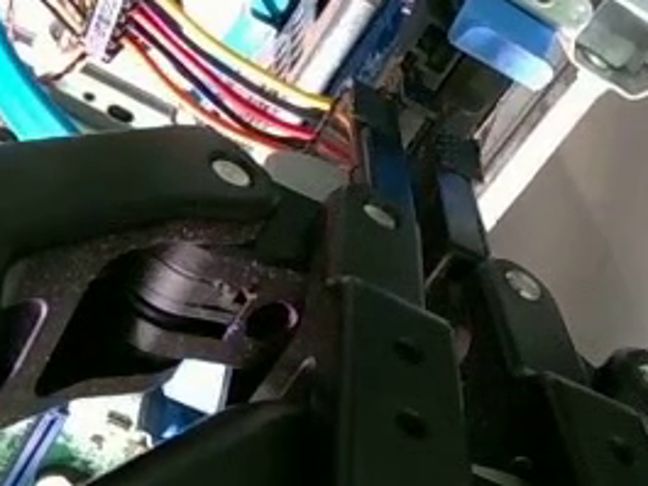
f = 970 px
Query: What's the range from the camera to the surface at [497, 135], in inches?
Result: 6.7 inches.
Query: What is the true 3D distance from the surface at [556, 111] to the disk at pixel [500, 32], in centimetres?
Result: 2.3 centimetres.
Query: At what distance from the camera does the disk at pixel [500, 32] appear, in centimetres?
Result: 14.7 centimetres.
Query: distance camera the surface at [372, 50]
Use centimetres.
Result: 16.3 centimetres.
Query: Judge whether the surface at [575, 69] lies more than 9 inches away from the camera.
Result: No.
